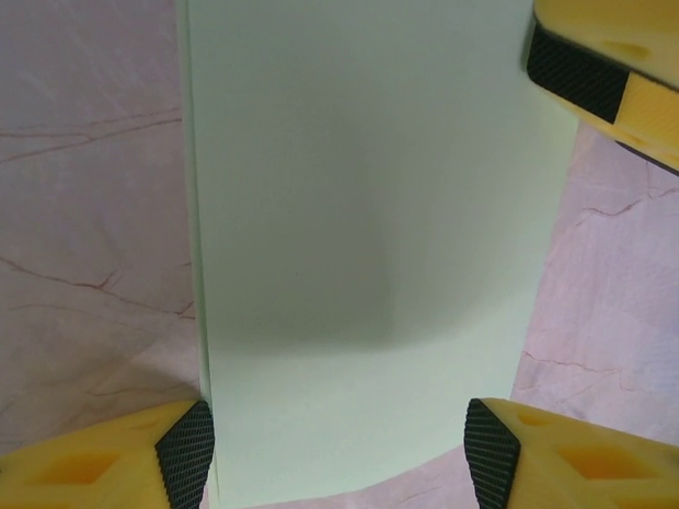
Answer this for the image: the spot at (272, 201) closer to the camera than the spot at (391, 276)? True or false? True.
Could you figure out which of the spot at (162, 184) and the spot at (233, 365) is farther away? spot at (233, 365)
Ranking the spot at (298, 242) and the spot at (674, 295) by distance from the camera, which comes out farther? spot at (674, 295)
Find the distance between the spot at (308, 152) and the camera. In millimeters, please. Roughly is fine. 79
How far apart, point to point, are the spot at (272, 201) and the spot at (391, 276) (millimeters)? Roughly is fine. 36
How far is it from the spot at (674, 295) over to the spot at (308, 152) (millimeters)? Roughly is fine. 185
